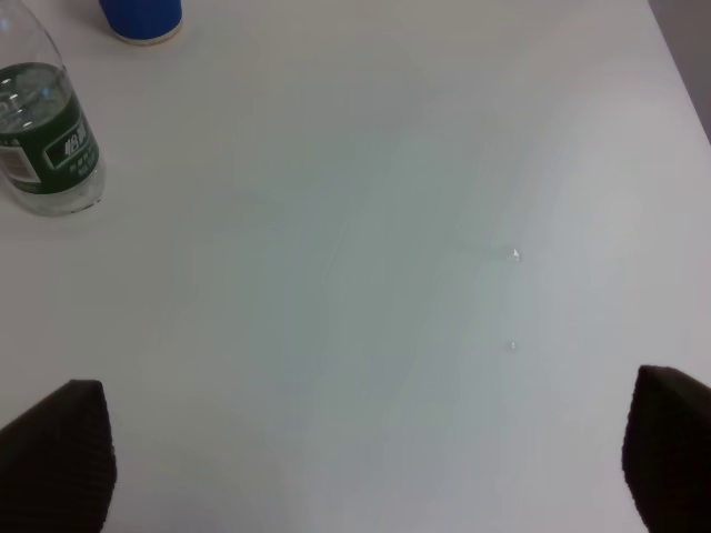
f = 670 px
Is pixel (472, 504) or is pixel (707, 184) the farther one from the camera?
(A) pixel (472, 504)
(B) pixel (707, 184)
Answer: (B) pixel (707, 184)
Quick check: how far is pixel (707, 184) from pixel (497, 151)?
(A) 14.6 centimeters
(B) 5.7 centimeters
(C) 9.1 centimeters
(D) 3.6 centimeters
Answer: (A) 14.6 centimeters
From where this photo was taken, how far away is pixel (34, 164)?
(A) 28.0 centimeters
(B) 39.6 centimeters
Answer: (B) 39.6 centimeters
